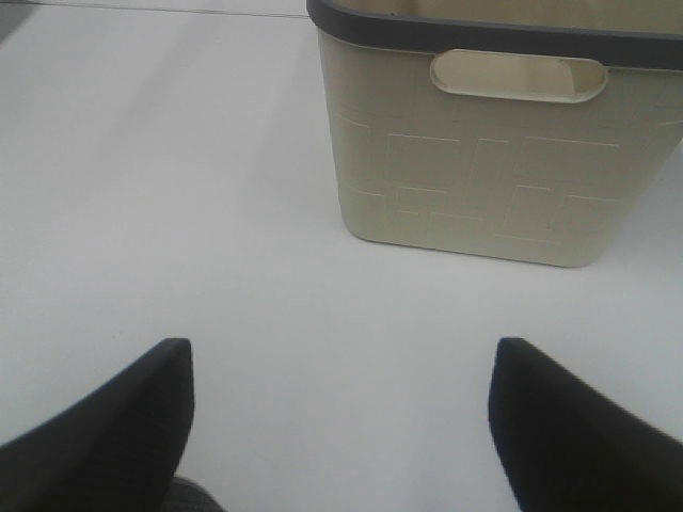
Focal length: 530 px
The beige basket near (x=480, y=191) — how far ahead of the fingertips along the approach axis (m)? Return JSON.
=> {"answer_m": 0.256}
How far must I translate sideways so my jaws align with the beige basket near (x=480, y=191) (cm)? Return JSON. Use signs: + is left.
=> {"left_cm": -10.2}
